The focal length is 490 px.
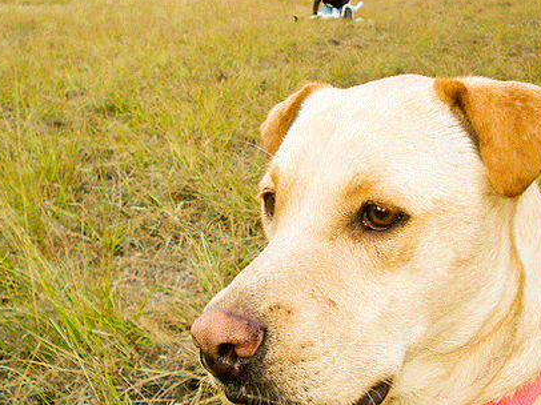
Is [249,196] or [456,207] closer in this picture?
[456,207]

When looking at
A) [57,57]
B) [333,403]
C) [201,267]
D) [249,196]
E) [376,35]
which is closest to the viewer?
[333,403]

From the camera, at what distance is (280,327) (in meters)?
1.23

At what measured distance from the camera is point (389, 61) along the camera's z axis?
5703 millimetres

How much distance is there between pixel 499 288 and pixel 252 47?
611cm

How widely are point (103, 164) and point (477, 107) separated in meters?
2.91

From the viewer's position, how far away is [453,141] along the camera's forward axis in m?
1.50

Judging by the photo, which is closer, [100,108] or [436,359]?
[436,359]

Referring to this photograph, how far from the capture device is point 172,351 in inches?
85.6

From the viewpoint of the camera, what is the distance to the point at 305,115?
1873 millimetres

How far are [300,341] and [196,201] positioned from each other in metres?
2.12

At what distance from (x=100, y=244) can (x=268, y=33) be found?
20.5ft

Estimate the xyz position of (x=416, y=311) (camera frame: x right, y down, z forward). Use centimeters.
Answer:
(39, 29, 135)

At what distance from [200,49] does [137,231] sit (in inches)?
179

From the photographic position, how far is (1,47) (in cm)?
712

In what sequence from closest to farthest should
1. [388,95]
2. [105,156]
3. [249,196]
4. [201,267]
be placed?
[388,95], [201,267], [249,196], [105,156]

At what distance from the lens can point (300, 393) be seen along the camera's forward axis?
4.08 ft

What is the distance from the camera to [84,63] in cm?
638

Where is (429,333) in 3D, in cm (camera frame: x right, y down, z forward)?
(44, 36, 138)

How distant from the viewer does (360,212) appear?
1418 mm

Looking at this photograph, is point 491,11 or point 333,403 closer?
point 333,403

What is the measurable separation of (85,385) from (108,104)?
3514 millimetres

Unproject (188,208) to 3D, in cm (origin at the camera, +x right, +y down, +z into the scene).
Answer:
(-54, 4, 320)
